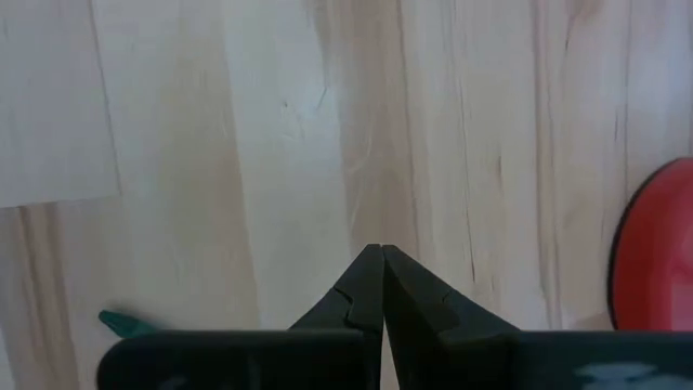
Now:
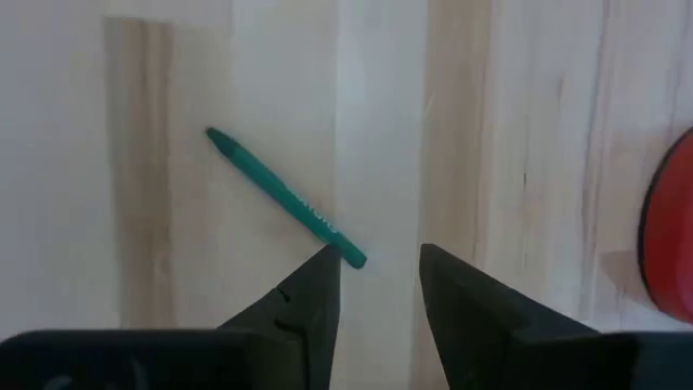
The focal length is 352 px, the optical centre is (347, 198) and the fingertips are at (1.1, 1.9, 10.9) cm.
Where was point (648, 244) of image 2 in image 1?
[617, 292]
